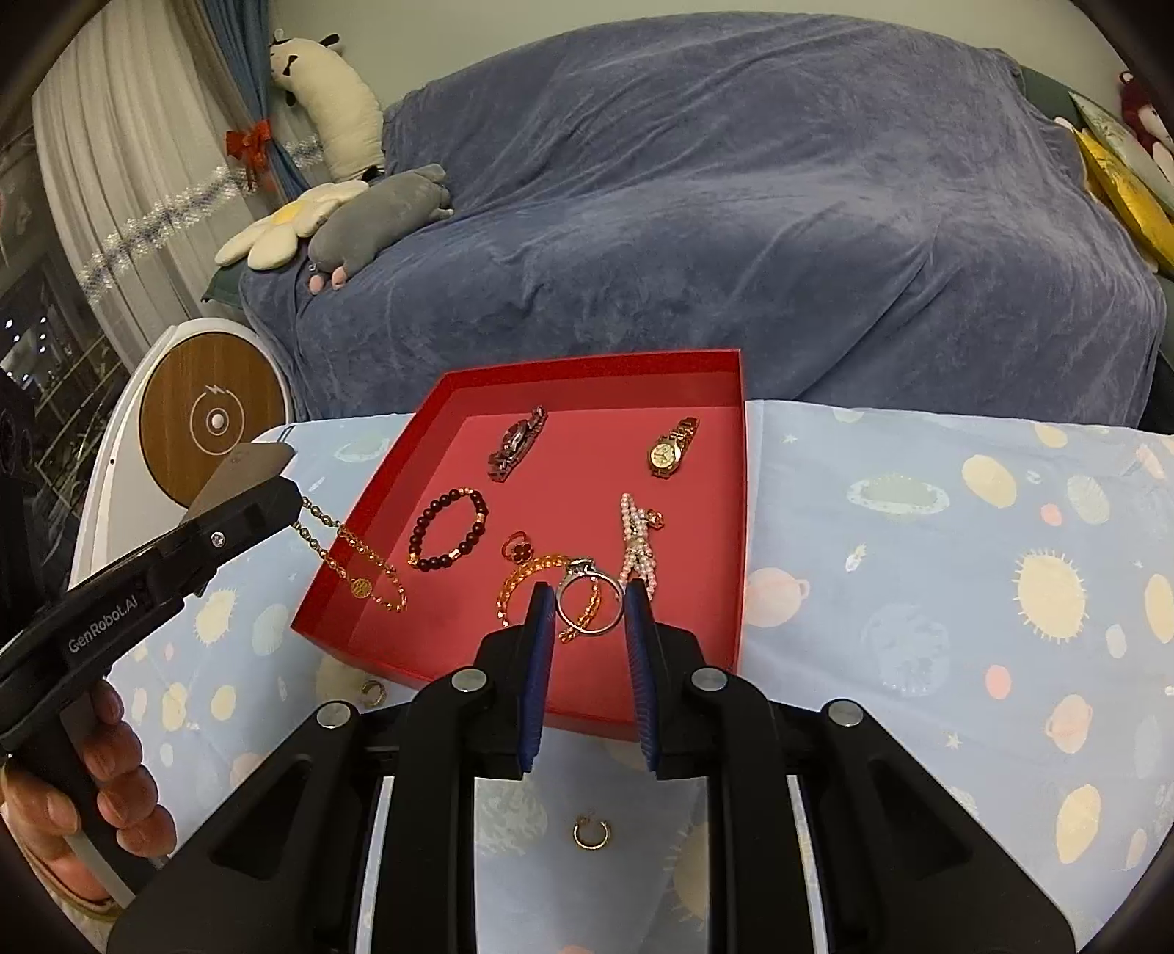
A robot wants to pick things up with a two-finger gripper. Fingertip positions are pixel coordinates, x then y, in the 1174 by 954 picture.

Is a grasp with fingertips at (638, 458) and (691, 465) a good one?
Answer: Yes

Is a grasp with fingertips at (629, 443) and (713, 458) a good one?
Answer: Yes

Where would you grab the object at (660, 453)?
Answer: [[646, 441], [702, 448]]

